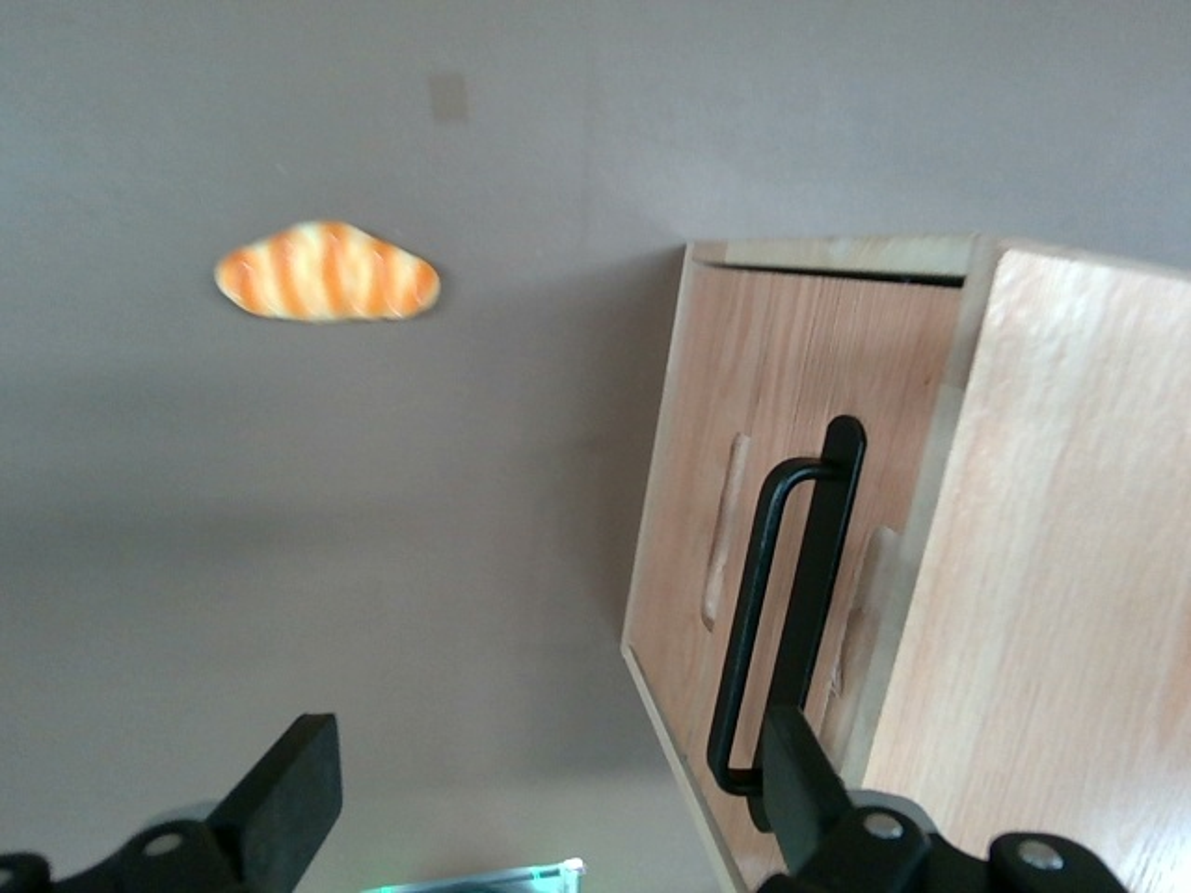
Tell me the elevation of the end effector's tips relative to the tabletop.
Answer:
39.1 centimeters
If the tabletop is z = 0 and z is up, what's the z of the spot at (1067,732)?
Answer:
33.1 centimeters
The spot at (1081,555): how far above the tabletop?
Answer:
33.1 centimeters
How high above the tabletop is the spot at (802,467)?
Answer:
26.5 centimeters
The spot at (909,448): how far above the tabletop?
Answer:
30.5 centimeters
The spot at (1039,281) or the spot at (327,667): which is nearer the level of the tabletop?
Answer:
the spot at (327,667)
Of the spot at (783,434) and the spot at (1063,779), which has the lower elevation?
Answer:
the spot at (783,434)
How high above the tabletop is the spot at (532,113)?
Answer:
0.0 centimeters
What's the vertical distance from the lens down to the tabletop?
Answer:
53.3 centimeters
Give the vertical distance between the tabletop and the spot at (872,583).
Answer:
30.0 centimeters
